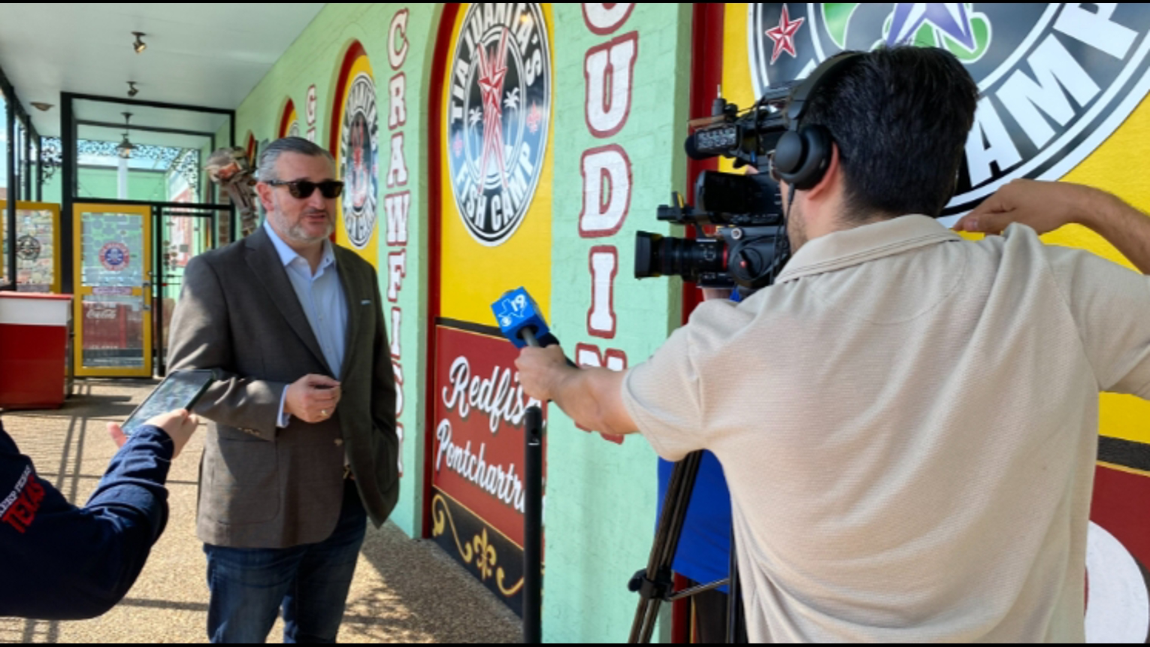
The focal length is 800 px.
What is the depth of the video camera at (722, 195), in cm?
126.6
